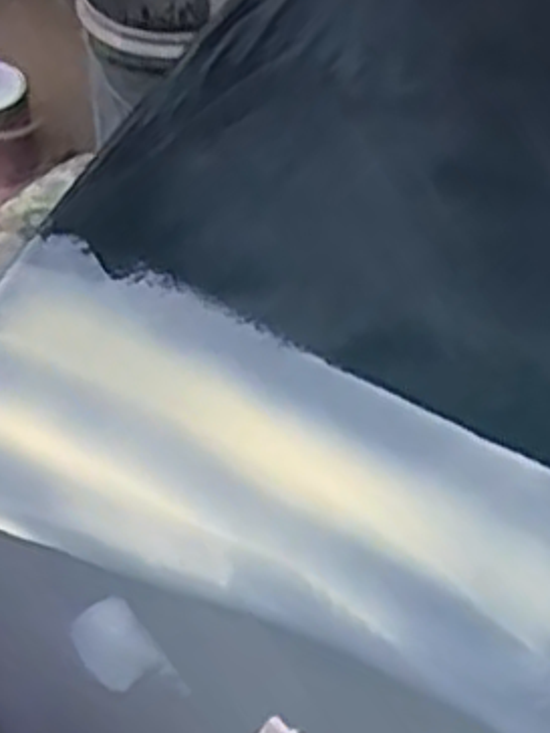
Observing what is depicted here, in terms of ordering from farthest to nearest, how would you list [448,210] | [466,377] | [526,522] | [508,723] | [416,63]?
[416,63] → [448,210] → [466,377] → [526,522] → [508,723]

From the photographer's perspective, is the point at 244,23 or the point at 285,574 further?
the point at 244,23

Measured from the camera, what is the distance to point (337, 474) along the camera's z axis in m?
0.39

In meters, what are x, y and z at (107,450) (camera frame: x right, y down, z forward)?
(-0.057, 0.028, 0.405)

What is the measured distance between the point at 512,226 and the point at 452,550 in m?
0.14

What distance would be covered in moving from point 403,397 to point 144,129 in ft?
0.58

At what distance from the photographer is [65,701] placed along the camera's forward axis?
375 millimetres

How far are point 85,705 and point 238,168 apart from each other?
0.22 metres

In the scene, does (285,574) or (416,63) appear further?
(416,63)

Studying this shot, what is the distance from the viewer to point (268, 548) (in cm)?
37.7

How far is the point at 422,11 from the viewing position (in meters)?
0.53

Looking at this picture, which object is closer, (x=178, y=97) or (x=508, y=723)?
(x=508, y=723)

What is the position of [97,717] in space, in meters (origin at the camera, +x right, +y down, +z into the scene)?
(-0.056, 0.111, 0.370)

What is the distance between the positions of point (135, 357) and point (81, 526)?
0.07 metres

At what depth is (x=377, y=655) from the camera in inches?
13.89

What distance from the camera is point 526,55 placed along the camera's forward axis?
1.667 ft

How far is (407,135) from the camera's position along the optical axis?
18.95 inches

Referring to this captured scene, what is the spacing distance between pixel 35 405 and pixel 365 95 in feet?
0.62

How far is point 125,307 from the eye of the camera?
44.4 cm

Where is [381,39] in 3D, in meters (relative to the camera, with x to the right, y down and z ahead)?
(0.043, -0.136, 0.521)

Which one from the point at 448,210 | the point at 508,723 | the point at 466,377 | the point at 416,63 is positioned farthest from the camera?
the point at 416,63

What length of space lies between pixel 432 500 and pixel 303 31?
24.0 cm

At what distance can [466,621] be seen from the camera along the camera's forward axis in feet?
1.16
